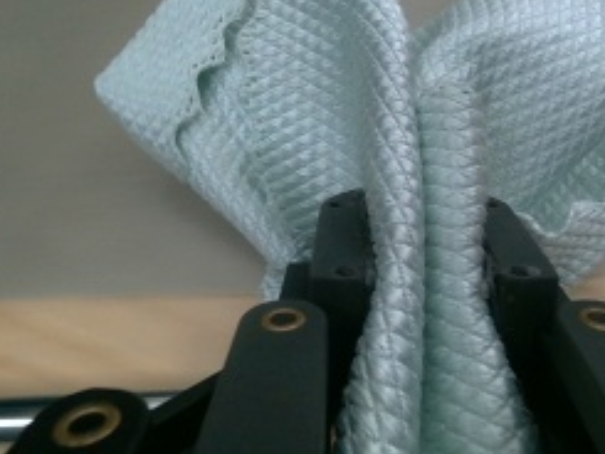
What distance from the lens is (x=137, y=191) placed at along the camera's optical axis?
0.133 metres

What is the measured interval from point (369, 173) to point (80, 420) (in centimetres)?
5.1

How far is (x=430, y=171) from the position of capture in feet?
0.269

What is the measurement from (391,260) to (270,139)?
0.034m

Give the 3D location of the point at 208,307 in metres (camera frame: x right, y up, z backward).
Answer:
(-0.019, -0.017, -0.116)

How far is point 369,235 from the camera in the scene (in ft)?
0.265

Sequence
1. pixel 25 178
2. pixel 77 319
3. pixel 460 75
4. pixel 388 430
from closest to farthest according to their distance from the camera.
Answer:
pixel 388 430
pixel 460 75
pixel 77 319
pixel 25 178

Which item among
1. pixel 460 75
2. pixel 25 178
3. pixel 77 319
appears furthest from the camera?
pixel 25 178

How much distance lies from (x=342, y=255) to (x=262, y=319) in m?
0.015

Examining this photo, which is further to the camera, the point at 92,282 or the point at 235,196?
the point at 92,282

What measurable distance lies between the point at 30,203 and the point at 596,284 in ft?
0.413

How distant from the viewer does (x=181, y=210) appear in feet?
0.423

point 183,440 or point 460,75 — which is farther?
point 460,75

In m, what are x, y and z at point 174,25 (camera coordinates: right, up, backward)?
(-0.023, 0.037, -0.100)

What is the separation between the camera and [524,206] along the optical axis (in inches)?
3.74

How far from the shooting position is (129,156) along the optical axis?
0.139m

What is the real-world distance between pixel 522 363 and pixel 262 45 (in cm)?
6.9

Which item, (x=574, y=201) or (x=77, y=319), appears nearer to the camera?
(x=574, y=201)

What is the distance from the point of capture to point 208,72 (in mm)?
98

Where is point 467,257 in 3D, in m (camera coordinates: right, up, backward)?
(0.024, -0.004, -0.076)

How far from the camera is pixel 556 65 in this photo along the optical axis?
8.5 cm

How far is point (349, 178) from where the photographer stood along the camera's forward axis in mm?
93

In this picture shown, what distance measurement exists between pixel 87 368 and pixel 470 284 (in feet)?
0.259
